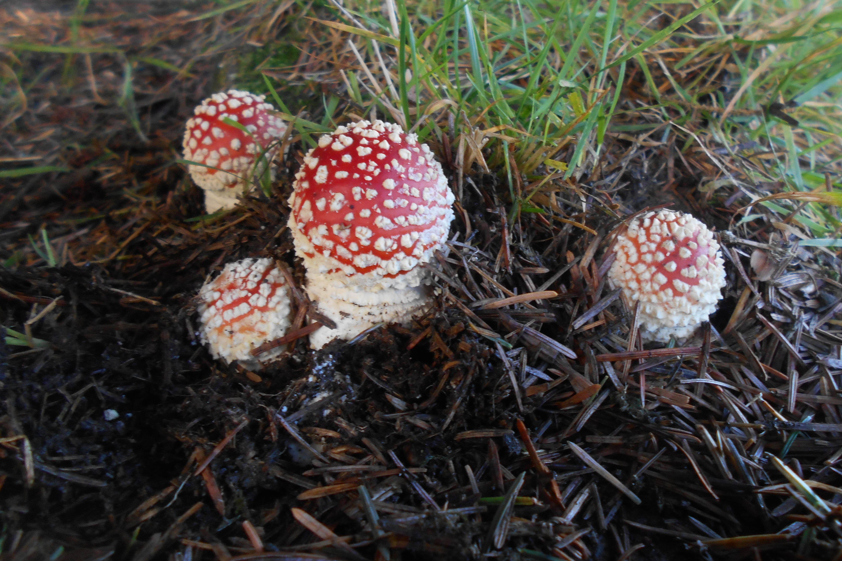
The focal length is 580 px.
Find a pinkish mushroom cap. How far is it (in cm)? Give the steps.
Pixel: (669, 273)
Edges: (655, 212), (684, 339)
Apparent span = sqrt((684 - 655)^2 + (339 - 212)^2) = 130 px
Real span ≈ 4.9 cm
Distance = focal length * real span / apparent span = 580 * 4.9 / 130 = 21.9 cm
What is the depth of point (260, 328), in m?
0.217
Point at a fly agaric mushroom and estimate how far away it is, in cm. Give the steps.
Pixel: (368, 226)
Edges: (356, 334), (379, 122)
Apparent span = sqrt((379 - 356)^2 + (334 - 122)^2) = 213 px
Real span ≈ 7.4 cm
Distance = focal length * real span / apparent span = 580 * 7.4 / 213 = 20.2 cm
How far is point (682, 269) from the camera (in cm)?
21.1
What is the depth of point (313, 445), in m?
0.195
